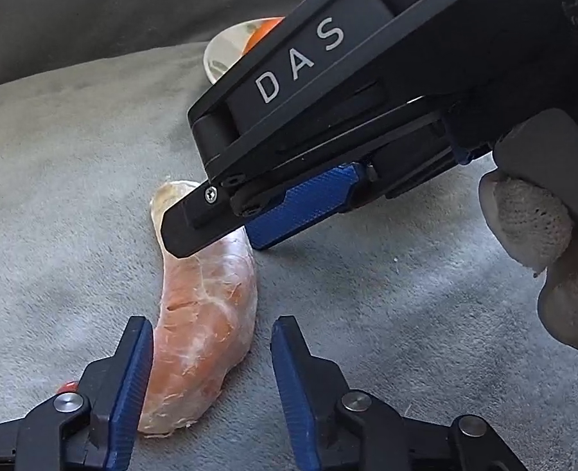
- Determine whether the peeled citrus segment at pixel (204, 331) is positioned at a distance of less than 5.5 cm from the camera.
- no
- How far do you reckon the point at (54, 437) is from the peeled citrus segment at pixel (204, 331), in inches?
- Just about 2.6 in.
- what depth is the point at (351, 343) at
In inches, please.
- The camera is 6.0 in from the point at (351, 343).
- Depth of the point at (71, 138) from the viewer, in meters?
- Close to 0.197 m.
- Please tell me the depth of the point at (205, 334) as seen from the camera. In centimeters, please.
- It's about 12.2 cm away.
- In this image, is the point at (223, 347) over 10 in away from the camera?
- no
